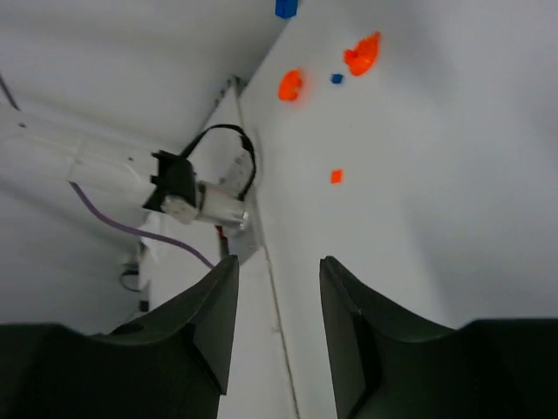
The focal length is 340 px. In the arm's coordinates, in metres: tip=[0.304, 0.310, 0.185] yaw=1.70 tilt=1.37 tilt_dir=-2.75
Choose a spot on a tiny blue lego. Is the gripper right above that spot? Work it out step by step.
Tiny blue lego: at (336, 78)
Going straight down, the gripper lands at: (485, 299)
Gap right in the image ≈ -0.121 m
Gap up in the image ≈ 0.304 m
Image right, in the arm's axes = (cos(yaw), sin(yaw)) = (cos(1.70), sin(1.70)) = (-0.129, 0.992)
Image up, in the arm's axes = (-sin(yaw), cos(yaw)) = (-0.992, -0.129)
Move = gap right · image right + gap up · image up = -0.121 · (-0.129, 0.992) + 0.304 · (-0.992, -0.129) = (-0.286, -0.159) m
Target = tip + move = (0.304, 0.310) + (-0.286, -0.159) = (0.018, 0.151) m
Distance to move = √((-0.286)² + (-0.159)²) = 0.327 m
Lined up (within 0.02 m)? 0.327 ≥ 0.02, so no
